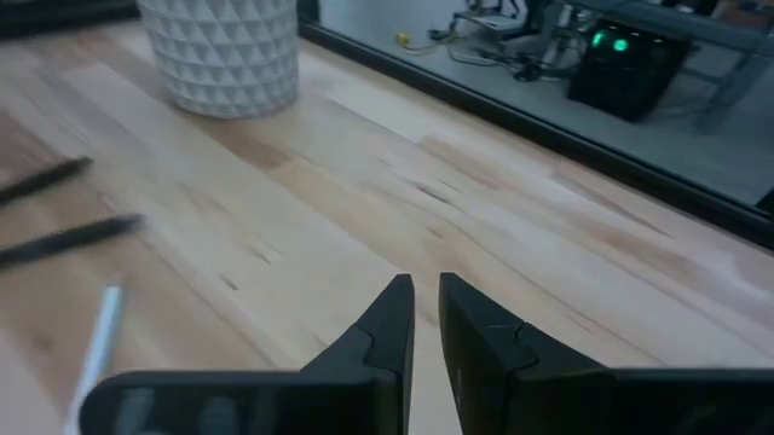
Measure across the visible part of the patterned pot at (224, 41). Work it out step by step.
Real size ≈ 12.1 cm
Opposite edges: (156, 59), (296, 59)
Size in pixels = 296 - 156 = 140 px
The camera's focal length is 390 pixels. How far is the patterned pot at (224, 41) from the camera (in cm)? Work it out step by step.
Depth = focal length * real size / size in pixels = 390 * 12.1 / 140 = 33.7 cm
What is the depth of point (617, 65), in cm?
234.6
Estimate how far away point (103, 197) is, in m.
0.278
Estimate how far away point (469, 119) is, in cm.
42.0
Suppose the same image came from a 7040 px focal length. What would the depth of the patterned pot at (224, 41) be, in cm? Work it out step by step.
Depth = focal length * real size / size in pixels = 7040 * 12.1 / 140 = 608.5 cm
